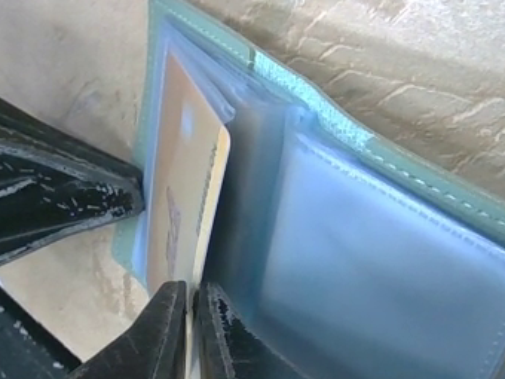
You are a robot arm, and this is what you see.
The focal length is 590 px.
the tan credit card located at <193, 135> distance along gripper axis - 1.5 inches
